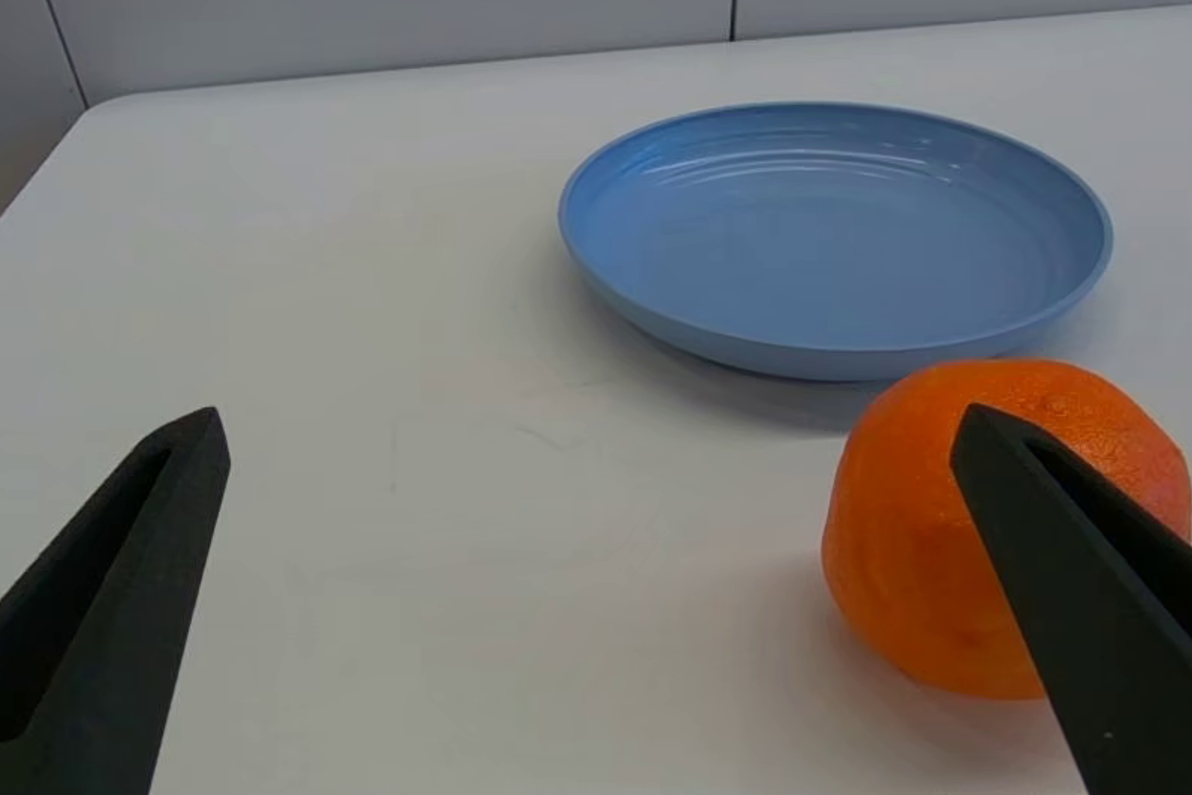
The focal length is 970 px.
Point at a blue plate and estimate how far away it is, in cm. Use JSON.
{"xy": [833, 241], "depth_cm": 39.1}
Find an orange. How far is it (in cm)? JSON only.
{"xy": [906, 559], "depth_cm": 21.3}
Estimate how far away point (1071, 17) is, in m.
0.584
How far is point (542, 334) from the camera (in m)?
0.366
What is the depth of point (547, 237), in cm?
42.2
